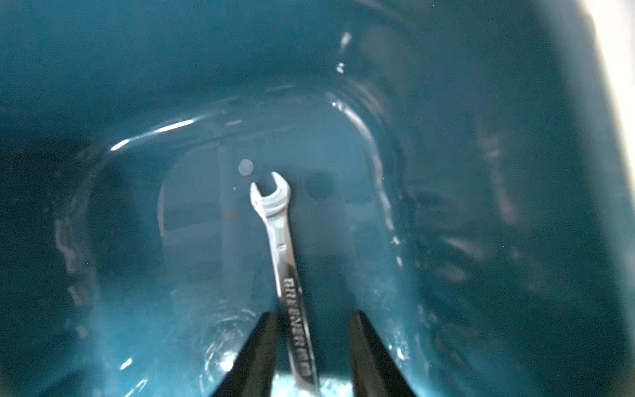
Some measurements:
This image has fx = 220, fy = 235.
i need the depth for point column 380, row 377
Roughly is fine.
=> 61 millimeters
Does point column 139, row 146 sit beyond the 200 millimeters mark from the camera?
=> No
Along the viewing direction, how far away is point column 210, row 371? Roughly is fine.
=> 91 millimeters
